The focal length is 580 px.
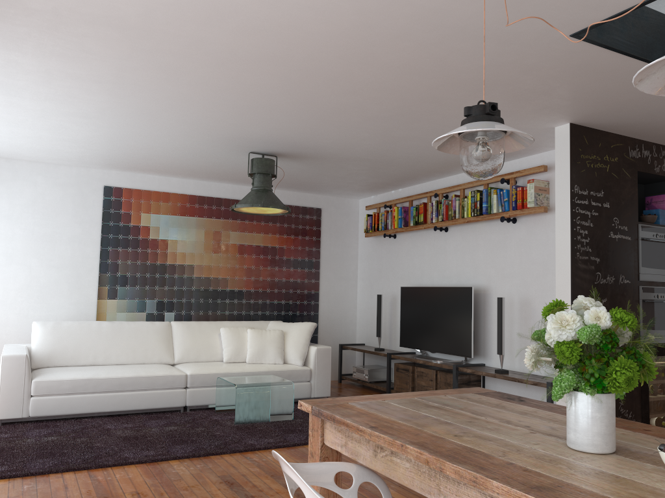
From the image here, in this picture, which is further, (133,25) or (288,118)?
(288,118)

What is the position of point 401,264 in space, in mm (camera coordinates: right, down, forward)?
(850, 197, 7142)

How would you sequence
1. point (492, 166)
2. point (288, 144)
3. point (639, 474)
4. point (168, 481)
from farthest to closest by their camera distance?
point (288, 144) > point (168, 481) > point (492, 166) > point (639, 474)

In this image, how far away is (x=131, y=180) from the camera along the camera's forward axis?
6.67 metres

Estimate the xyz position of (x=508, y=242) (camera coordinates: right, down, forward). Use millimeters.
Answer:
(1707, -60, 5576)

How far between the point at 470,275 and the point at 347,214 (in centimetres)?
247

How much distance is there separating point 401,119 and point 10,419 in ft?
13.1

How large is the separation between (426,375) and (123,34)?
4449 mm

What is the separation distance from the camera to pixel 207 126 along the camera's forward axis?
4701 millimetres

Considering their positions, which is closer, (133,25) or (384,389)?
(133,25)

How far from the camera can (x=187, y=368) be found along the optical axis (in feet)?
18.5

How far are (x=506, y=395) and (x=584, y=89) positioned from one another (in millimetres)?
2183

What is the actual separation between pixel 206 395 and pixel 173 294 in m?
1.72

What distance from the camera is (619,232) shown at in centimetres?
457

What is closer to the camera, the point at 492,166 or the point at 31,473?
the point at 492,166

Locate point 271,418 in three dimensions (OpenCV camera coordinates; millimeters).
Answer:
(-538, 1506, 5107)

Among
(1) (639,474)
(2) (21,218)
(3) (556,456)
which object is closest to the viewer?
(1) (639,474)

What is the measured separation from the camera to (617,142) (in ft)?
15.2

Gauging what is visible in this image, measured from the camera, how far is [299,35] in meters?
3.01

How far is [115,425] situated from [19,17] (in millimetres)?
3281

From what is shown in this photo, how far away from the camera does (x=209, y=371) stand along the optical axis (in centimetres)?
555

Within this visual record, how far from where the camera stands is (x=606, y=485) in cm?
134

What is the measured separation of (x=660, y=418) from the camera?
4672 mm
